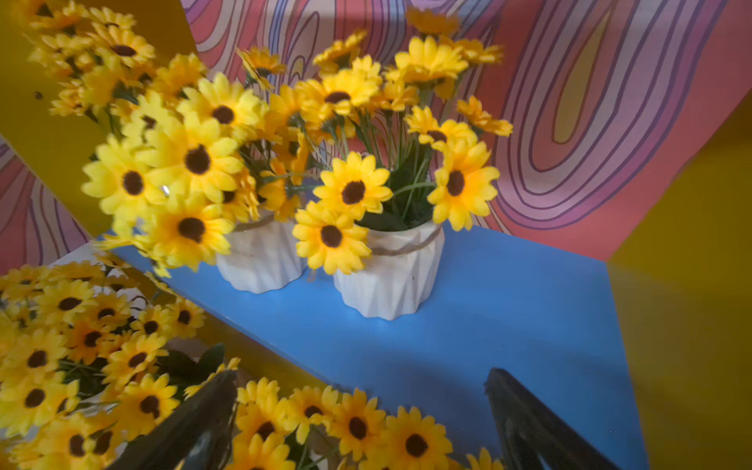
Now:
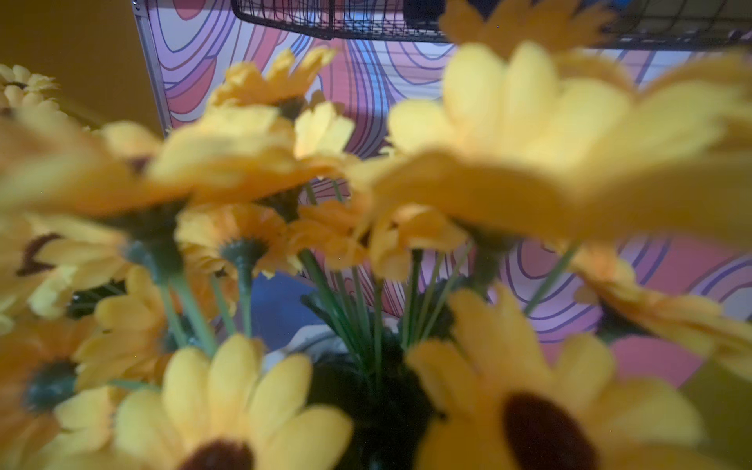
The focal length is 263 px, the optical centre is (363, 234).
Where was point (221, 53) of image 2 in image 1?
out of view
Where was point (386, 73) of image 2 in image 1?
out of view
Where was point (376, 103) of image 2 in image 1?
[392, 8]
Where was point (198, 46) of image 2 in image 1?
out of view
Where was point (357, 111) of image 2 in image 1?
[373, 20]
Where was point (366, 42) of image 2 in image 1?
out of view
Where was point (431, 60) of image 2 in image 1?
out of view
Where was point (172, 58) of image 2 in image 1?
out of view
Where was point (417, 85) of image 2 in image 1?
out of view
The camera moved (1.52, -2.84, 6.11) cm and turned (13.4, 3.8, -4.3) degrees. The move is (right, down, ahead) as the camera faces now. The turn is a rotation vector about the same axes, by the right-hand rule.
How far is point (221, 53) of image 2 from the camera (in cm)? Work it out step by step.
In image 1: out of view, so can't triangulate
Estimated depth ≈ 46.8 cm
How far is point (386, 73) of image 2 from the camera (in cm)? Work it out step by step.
In image 1: out of view, so can't triangulate
Estimated depth ≈ 36.2 cm
